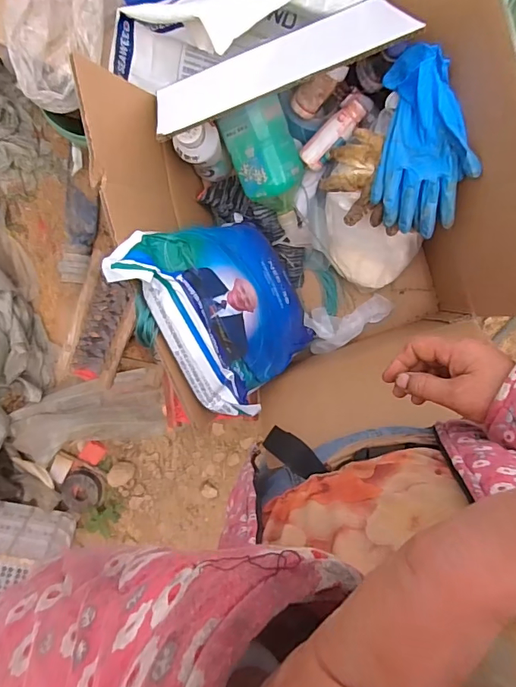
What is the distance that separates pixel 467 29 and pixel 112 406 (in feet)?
3.75

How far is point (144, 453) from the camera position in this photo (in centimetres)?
136.3

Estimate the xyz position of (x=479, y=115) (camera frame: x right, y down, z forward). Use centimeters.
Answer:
(26.2, -26.9, 54.0)

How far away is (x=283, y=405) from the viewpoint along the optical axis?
0.65 metres

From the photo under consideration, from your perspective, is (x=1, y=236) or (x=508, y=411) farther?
(x=1, y=236)

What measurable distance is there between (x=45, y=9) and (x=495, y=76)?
83.3cm

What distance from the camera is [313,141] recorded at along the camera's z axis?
69.3 centimetres

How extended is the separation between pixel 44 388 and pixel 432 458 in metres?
1.20

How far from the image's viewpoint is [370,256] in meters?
0.73

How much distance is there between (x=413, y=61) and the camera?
1.795 ft

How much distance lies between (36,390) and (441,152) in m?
1.18

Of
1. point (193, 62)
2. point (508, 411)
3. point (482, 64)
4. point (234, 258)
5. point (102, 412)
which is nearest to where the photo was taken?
point (508, 411)

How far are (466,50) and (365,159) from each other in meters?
0.16

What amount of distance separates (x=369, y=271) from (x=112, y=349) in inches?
23.93

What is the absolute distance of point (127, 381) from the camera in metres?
1.32

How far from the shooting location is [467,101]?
550 mm

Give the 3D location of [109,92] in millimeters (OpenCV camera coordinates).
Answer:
(-178, -302, 551)

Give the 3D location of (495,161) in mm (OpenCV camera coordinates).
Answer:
(279, -213, 538)

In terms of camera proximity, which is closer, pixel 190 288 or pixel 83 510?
pixel 190 288

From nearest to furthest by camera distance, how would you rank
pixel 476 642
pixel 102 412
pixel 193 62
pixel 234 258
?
pixel 476 642
pixel 234 258
pixel 193 62
pixel 102 412

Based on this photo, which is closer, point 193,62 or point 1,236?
point 193,62

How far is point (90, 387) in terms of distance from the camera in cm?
130.0

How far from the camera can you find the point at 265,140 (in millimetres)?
671
